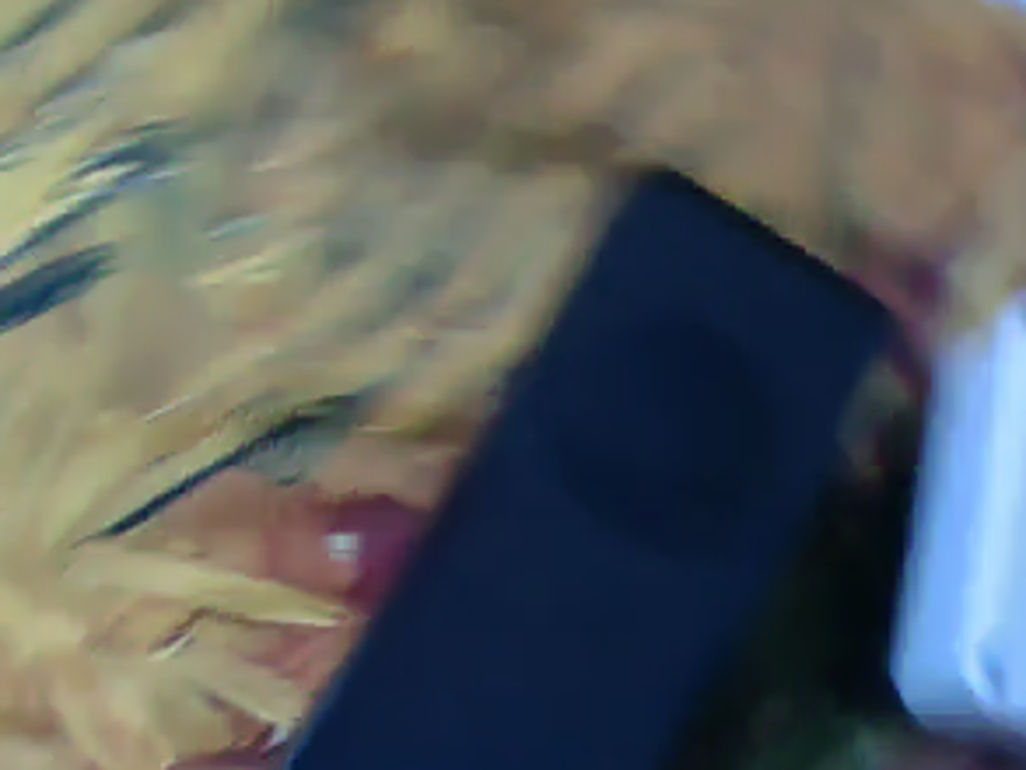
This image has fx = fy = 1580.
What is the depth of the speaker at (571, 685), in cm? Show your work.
Real span ≈ 5.8 cm
Edge pixels: (400, 581), (678, 751)
Span in the image = √((678 − 400)² + (751 − 581)²) = 326 px
Depth = focal length × real span ÷ span in the image = 1580 × 5.8 ÷ 326 = 28.1 cm
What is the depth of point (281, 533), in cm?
33.4
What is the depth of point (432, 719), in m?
0.276
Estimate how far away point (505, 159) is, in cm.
34.8
